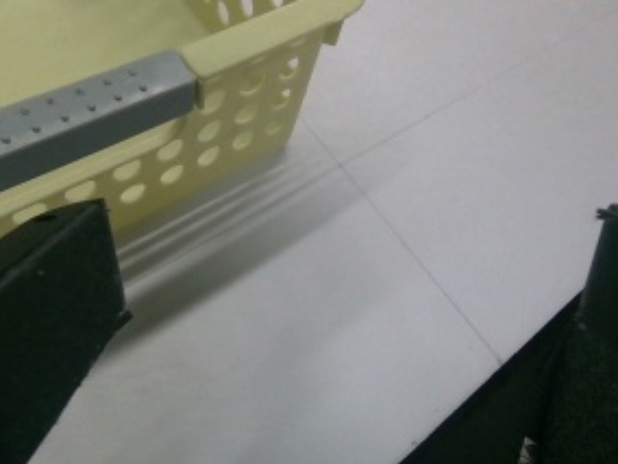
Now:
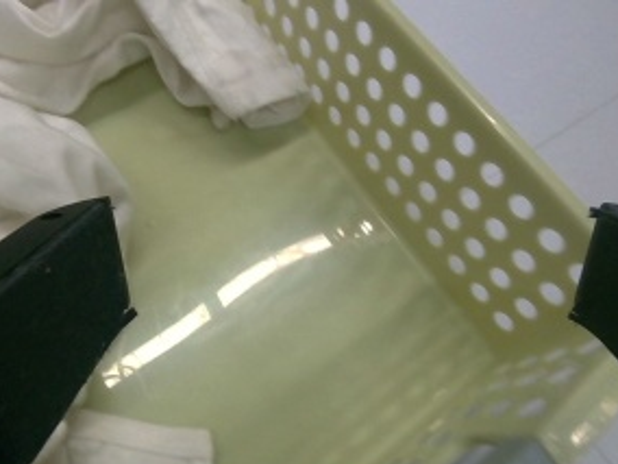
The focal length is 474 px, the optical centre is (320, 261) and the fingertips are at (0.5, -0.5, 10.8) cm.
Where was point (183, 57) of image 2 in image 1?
out of view
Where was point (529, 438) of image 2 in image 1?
[170, 51]
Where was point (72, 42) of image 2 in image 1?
out of view
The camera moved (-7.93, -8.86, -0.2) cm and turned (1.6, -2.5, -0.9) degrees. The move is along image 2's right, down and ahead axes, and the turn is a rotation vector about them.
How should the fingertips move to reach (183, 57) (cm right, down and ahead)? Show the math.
In image 1: out of view, so can't triangulate
Depth ≈ 20.4 cm
Right of the camera = (x - centre x) · depth / focal length = (183 - 320) · 20.4 / 474 = -5.9 cm
Down from the camera = (y - centre y) · depth / focal length = (57 - 261) · 20.4 / 474 = -8.8 cm
From the fingertips = (right, down, depth) - fingertips = (-5.9, -8.8, 20.4) - (0.5, -0.5, 10.8) = (-6.4, -8.3, 9.6) cm
Would the fingertips close on that exact spot? no
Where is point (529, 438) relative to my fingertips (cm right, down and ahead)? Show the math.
In image 1: (170, 51)
Lens distortion: small
Corrected for the turn = (170, 51) rotated by (-1.6, 2.5, 0.9) degrees = (197, 67)
Parallax in y = 67 - 438 = -371 px
Pixels from centre = 67 - 261 = -194 px
Depth = (focal length · move down - pixels from centre · move ahead) / parallax = (474 · (-8.86) - (-194) · (-0.2)) / (-371) = (-4199.64 - 38.8) / (-371) = -4238.44 / (-371) = 11.4 cm
Right of the camera = (x - centre x) · depth / focal length = (529 - 320) · 11.4 / 474 = 5.0 cm
Down from the camera = (y - centre y) · depth / focal length = (438 - 261) · 11.4 / 474 = 4.3 cm
From the fingertips = (right, down, depth) - fingertips = (5.0, 4.3, 11.4) - (0.5, -0.5, 10.8) = (4.5, 4.8, 0.6) cm
Would the fingertips close on that exact spot? no
